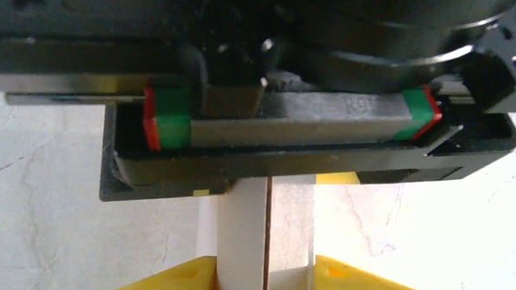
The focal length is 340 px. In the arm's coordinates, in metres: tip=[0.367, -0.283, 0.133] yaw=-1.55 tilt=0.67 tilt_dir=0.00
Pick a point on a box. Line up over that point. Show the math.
Box: at (241, 258)
Spot straight below the gripper: (260, 275)
Offset right in the picture ≈ -0.005 m
Offset up in the picture ≈ 0.006 m
Picture right, in the arm's axes = (cos(yaw), sin(yaw)) = (cos(-1.55), sin(-1.55)) = (0.021, -1.000)
Picture up, in the arm's axes = (-sin(yaw), cos(yaw)) = (1.000, 0.021)
Move = offset right × picture right + offset up × picture up = -0.005 × (0.021, -1.000) + 0.006 × (1.000, 0.021) = (0.006, 0.005) m
New position = tip + move = (0.367, -0.283) + (0.006, 0.005) = (0.373, -0.278) m
Distance to move = √(0.006² + 0.005²) = 0.008 m
Lined up to begin with (within 0.02 m)? 0.008 < 0.02, so yes
